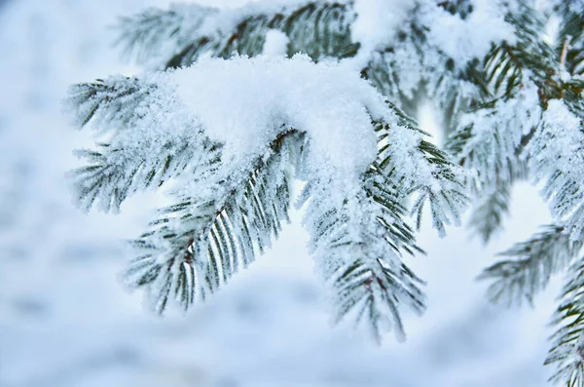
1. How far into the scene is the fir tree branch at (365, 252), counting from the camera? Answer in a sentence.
Measured from the camera, the fir tree branch at (365, 252) is 31.7 centimetres away.
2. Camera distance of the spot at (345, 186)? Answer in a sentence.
Measured from the camera, the spot at (345, 186) is 34.8 centimetres away.
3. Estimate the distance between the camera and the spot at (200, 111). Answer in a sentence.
The spot at (200, 111) is at a depth of 37.9 centimetres.
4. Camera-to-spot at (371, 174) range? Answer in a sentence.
The depth at the spot at (371, 174) is 36.0 centimetres.
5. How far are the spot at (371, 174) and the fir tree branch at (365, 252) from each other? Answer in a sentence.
The distance of the spot at (371, 174) from the fir tree branch at (365, 252) is about 6.1 centimetres.
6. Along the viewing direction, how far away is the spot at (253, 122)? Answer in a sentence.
The spot at (253, 122) sits 37.7 centimetres from the camera.
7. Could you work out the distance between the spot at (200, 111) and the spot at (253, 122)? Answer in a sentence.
The 3D distance between the spot at (200, 111) and the spot at (253, 122) comes to 3.4 centimetres.
